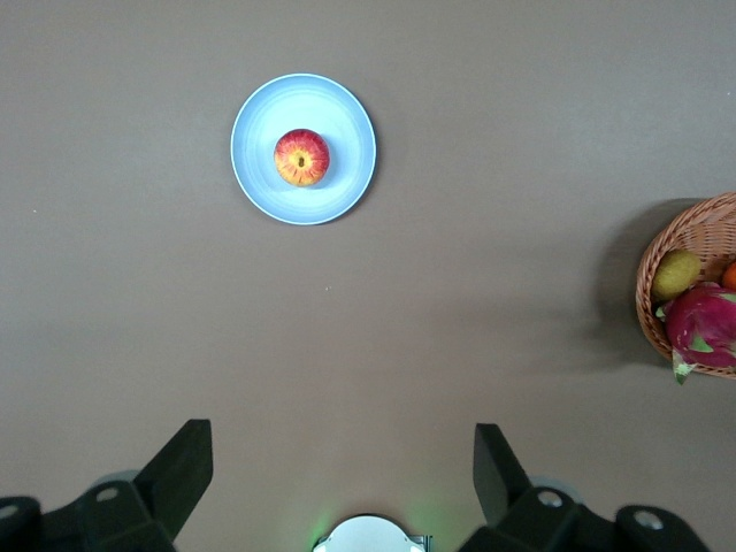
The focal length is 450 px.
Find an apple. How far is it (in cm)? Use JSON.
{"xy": [303, 152], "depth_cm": 56.3}
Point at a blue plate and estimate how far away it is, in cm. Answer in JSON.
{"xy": [300, 100], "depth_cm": 60.1}
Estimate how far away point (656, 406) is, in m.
0.673
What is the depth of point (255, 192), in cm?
62.3
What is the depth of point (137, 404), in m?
0.717
